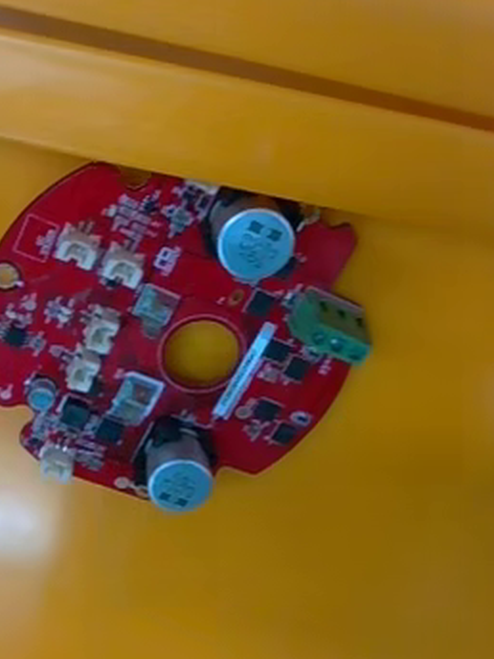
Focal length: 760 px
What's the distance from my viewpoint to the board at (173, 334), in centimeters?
17.9 cm

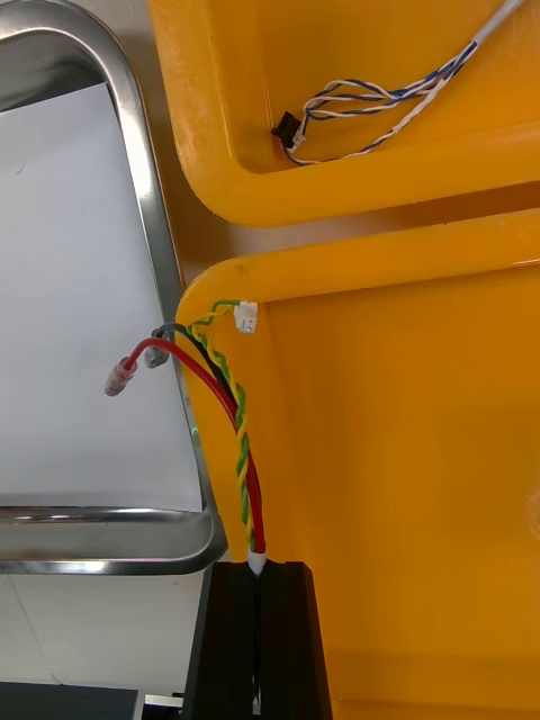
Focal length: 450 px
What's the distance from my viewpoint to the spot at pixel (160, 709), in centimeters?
55.7 cm

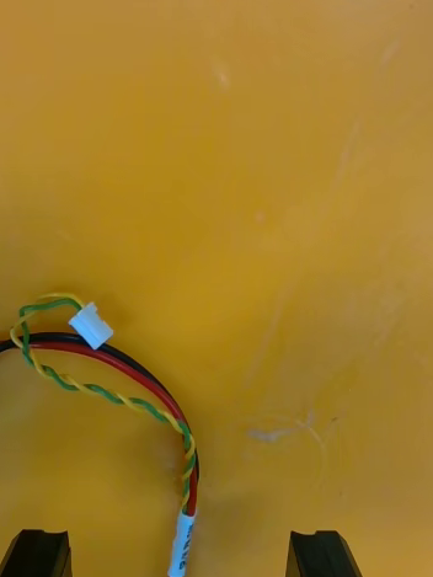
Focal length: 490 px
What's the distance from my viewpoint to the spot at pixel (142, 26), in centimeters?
8.7 cm

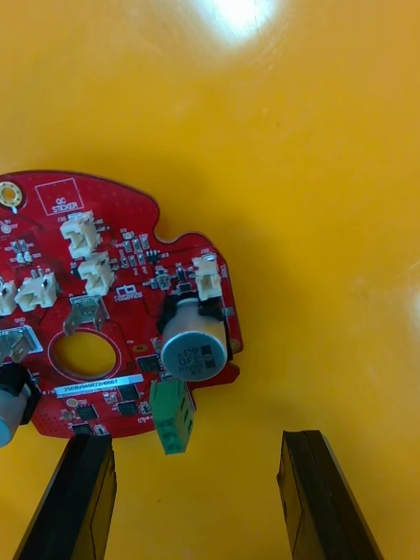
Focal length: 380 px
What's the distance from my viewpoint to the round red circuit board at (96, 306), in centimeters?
9.7 cm

